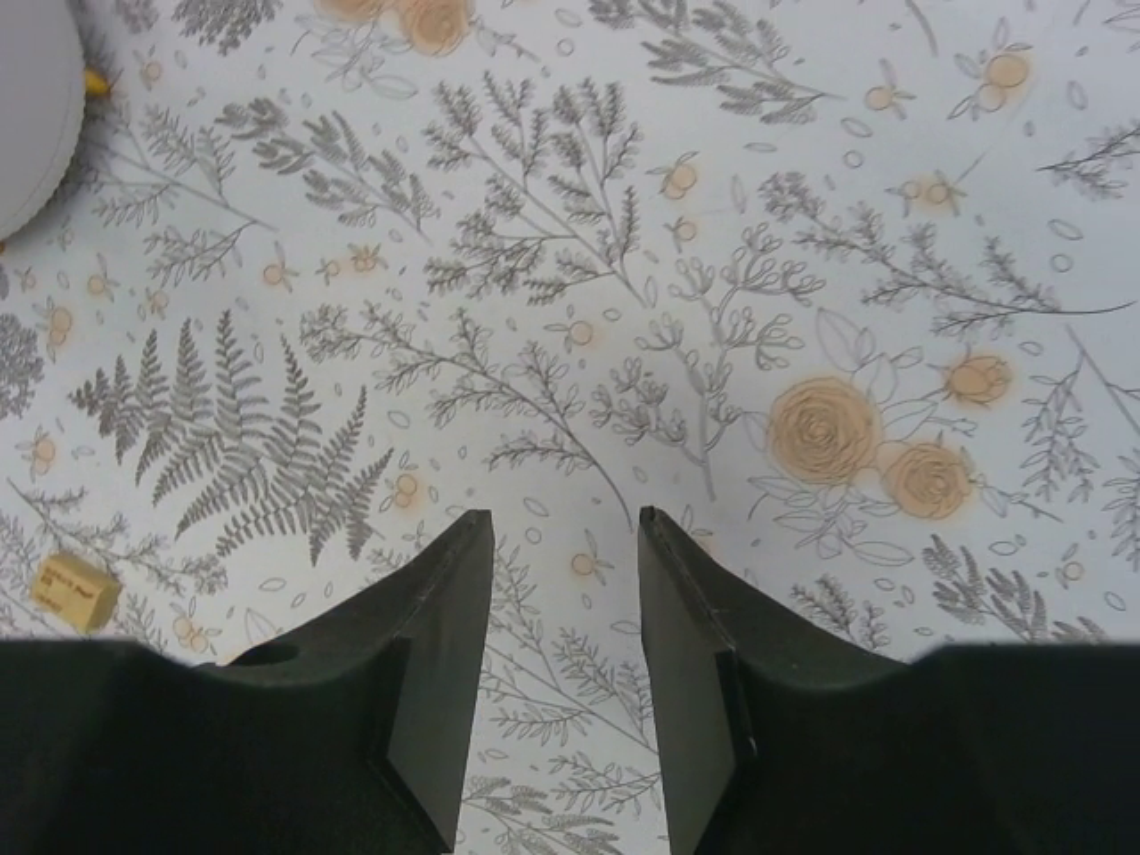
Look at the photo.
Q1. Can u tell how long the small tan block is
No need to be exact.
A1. Roughly 4 centimetres.

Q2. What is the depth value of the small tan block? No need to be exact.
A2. Roughly 30 centimetres.

